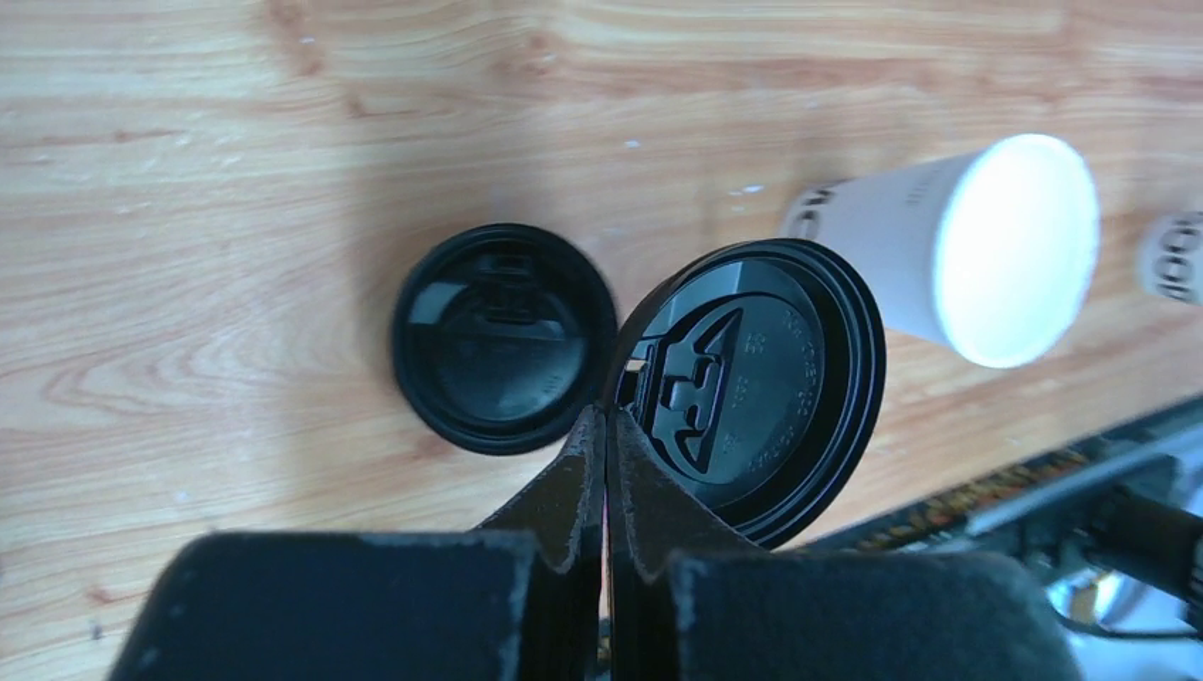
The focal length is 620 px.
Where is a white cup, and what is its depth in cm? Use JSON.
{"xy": [962, 233], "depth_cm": 21.9}
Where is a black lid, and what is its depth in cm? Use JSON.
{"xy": [749, 393], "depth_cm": 17.6}
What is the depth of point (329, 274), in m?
0.239
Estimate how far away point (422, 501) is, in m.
0.271
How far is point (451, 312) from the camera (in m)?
0.237
